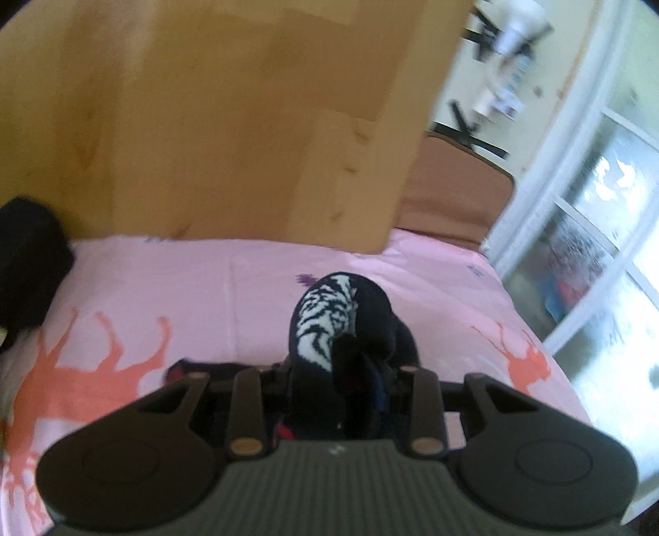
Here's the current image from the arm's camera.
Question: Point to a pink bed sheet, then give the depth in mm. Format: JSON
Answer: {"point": [206, 289], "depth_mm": 343}

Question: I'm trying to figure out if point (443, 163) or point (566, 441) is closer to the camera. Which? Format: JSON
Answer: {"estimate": "point (566, 441)"}

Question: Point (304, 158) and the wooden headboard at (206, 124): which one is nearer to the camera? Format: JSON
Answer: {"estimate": "wooden headboard at (206, 124)"}

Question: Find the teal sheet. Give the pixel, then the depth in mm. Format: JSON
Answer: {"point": null, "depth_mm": null}

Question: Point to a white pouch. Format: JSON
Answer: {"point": null}

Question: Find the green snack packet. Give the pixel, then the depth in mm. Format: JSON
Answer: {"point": null, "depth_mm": null}

